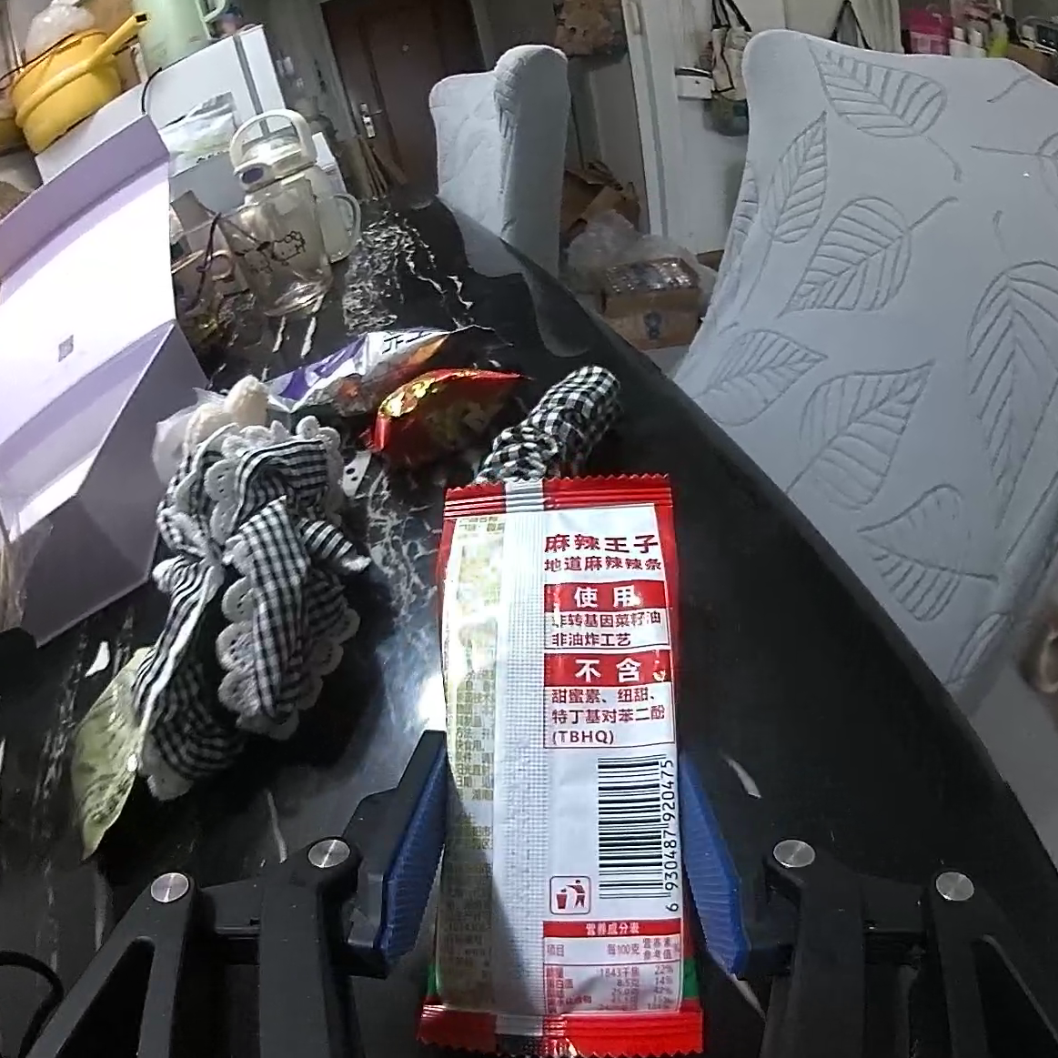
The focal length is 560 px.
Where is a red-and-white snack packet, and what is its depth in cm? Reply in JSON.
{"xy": [565, 947], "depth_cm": 9.5}
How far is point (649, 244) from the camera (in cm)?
168.9
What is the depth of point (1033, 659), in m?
0.837
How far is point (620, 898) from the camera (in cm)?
9.8
